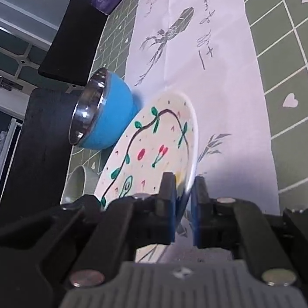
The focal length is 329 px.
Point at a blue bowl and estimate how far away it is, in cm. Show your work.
Pixel: (104, 120)
Opposite edges: (82, 147), (122, 80)
Size in pixels = sqrt((122 - 82)^2 + (147 - 80)^2) = 78 px
Physical size: about 11.1 cm
Depth = focal length * physical size / size in pixels = 329 * 11.1 / 78 = 46.8 cm
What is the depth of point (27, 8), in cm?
129.8
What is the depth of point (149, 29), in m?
0.595
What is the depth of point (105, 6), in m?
0.923
